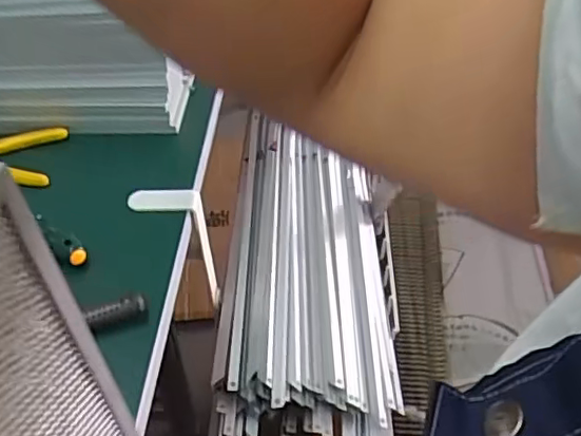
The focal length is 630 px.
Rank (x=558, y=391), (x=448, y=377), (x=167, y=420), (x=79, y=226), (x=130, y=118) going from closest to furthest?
1. (x=558, y=391)
2. (x=79, y=226)
3. (x=130, y=118)
4. (x=448, y=377)
5. (x=167, y=420)

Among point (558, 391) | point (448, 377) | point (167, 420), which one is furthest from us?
point (167, 420)

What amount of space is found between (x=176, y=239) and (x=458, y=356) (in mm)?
428

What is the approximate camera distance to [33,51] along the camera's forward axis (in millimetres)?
576

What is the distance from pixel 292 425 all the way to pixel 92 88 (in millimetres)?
373

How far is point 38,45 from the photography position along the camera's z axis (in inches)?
22.50

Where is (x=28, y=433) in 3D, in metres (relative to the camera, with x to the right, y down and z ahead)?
(-0.125, 0.103, 0.296)

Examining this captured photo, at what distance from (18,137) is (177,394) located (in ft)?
2.102

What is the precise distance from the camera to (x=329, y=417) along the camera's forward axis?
56.8 centimetres

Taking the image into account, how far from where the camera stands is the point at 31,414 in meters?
0.296

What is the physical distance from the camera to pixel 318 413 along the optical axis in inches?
22.49

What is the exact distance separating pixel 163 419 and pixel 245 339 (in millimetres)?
604

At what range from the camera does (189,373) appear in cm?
114.1

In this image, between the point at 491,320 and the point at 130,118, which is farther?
the point at 491,320

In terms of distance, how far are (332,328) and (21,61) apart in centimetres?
38.6

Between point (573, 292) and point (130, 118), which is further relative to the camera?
point (130, 118)

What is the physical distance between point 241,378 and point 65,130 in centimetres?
29.8

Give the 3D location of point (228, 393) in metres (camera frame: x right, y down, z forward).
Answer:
(-0.059, 0.164, 0.589)

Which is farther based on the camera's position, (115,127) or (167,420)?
(167,420)

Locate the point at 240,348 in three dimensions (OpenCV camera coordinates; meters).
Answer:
(-0.045, 0.119, 0.571)

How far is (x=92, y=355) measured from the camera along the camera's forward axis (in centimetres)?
32.3

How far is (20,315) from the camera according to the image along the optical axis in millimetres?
273

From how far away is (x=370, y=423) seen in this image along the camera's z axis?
56.8 cm
